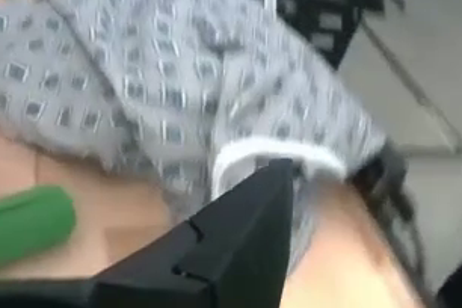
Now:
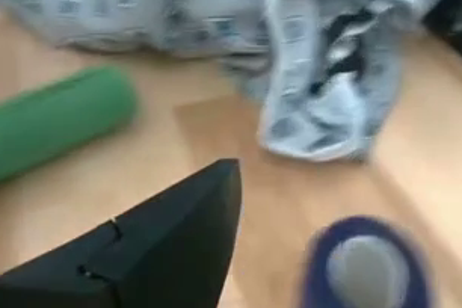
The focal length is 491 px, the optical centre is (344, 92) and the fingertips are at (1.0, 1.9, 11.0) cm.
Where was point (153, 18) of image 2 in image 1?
[108, 143]
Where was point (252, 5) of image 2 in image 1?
[201, 155]
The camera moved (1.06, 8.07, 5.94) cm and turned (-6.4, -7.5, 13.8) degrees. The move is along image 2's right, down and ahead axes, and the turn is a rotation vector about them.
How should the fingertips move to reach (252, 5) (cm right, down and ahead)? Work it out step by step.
Match in image 1: (201, 155)
Lens distortion: small
With the camera's turn undone = (201, 155) rotated by (6.4, 7.5, -13.8) degrees = (281, 123)
Disparity in y = 123 - 5 = 118 px
Pixels from centre = 123 - 92 = 31 px
Depth = (focal length * move down - pixels from centre * move ahead) / disparity = (491 * 8.07 - 31 * 5.94) / 118 = (3962.37 - 184.14) / 118 = 3778.23 / 118 = 32.0 cm
Right of the camera = (x - centre x) * depth / focal length = (252 - 344) * 32.0 / 491 = -6.0 cm
Down from the camera = (y - centre y) * depth / focal length = (5 - 92) * 32.0 / 491 = -5.7 cm
Offset = (right, down, depth) - fingertips = (-6.0, -5.7, 32.0) - (1.0, 1.9, 11.0) = (-7.0, -7.6, 21.0) cm
Between the fingers? no
